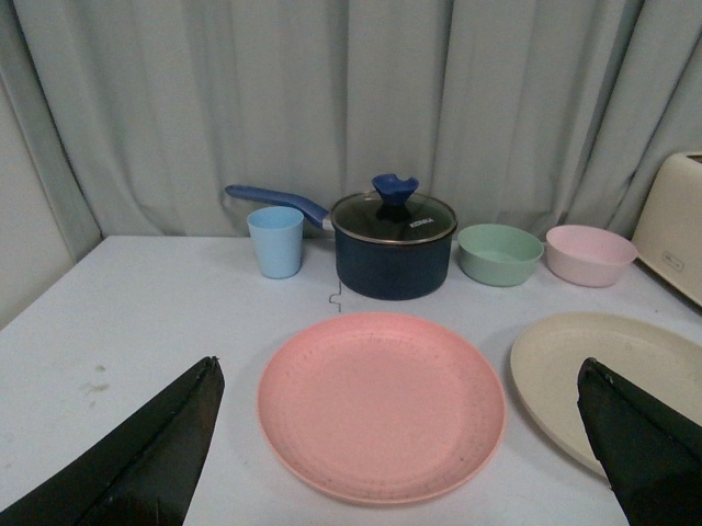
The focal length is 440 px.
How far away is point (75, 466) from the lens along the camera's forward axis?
67 millimetres

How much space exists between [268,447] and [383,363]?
0.151m

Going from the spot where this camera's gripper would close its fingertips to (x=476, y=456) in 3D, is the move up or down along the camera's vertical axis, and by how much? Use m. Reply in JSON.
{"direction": "down", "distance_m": 0.133}

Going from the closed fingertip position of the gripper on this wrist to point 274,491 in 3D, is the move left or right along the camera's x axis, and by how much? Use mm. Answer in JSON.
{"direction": "left", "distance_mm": 70}

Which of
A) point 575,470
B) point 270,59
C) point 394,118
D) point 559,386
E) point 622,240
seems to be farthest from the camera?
point 622,240

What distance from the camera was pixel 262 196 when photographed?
640 millimetres

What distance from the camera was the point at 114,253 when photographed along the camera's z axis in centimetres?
68.6

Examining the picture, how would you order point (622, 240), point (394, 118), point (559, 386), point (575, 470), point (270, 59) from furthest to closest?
1. point (622, 240)
2. point (394, 118)
3. point (270, 59)
4. point (559, 386)
5. point (575, 470)

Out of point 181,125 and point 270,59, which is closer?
point 270,59

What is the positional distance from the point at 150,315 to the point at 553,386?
1.553 ft

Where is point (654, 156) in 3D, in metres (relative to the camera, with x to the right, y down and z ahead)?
(0.430, -0.161, 0.614)

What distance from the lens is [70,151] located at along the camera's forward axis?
62.5 cm

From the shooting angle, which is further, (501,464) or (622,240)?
(622,240)

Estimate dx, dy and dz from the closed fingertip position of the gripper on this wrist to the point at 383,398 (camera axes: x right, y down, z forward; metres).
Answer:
(0.024, 0.107, 0.333)

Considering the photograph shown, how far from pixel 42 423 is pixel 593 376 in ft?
1.571

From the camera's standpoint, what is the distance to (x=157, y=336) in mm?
517

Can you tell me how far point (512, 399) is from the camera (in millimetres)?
435

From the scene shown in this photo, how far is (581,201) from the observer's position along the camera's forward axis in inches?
26.08

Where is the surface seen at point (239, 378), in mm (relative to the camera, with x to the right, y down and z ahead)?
(-117, 115, 460)

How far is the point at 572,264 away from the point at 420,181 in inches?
9.50

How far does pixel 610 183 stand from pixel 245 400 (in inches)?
23.18

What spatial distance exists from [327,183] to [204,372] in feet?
1.899

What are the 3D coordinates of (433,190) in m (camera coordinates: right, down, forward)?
(0.124, -0.118, 0.652)

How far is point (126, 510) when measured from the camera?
0.218 ft

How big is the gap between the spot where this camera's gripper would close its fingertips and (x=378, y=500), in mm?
276

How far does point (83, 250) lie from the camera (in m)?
0.680

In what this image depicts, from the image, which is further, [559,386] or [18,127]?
[18,127]
